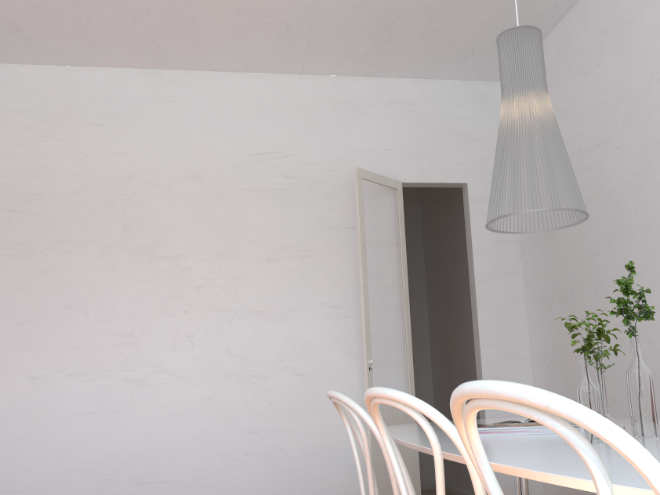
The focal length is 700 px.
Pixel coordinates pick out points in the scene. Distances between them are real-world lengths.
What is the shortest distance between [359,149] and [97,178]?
1.58 metres

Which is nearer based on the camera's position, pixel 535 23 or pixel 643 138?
pixel 643 138

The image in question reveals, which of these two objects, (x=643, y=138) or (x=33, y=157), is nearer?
(x=643, y=138)

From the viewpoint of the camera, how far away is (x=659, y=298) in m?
3.00

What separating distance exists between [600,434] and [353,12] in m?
3.39

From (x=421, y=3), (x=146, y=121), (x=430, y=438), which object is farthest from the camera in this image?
(x=146, y=121)

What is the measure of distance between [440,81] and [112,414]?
290 centimetres

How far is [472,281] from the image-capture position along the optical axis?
4.39 metres

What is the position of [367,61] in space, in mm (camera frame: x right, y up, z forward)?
(231, 1144, 4318)

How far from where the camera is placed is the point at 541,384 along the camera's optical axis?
416 cm

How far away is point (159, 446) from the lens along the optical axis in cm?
388

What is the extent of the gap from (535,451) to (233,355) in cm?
282

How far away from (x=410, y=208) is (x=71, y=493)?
4.06m

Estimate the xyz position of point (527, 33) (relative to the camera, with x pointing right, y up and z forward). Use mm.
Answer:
(586, 634, 2060)

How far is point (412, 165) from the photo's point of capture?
445cm

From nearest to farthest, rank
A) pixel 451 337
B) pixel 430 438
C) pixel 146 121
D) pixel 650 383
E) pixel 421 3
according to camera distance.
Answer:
1. pixel 430 438
2. pixel 650 383
3. pixel 421 3
4. pixel 146 121
5. pixel 451 337

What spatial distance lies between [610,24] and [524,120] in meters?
1.79

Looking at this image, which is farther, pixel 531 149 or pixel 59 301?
pixel 59 301

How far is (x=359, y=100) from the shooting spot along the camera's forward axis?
4.49 m

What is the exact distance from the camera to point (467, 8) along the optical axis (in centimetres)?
375

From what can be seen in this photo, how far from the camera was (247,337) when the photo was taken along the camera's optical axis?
13.4 ft

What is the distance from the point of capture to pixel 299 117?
4.40 metres

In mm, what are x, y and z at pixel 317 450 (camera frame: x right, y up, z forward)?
(-75, -1179, 3993)
